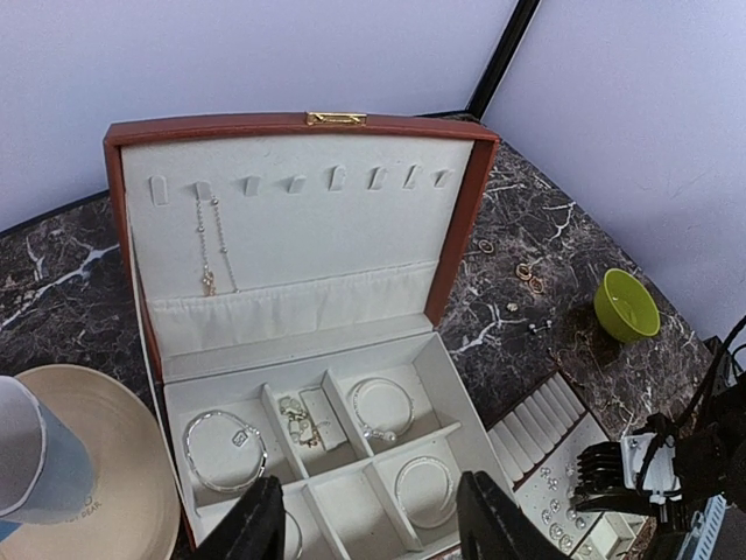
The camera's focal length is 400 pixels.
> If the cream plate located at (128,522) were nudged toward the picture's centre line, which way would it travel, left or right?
right
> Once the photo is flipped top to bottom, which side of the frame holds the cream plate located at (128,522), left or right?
left
